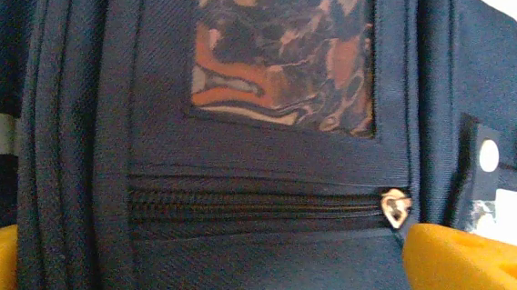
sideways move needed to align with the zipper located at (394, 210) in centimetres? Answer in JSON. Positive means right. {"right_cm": 6.2}
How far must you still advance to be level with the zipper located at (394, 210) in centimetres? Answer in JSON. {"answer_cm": 3.4}
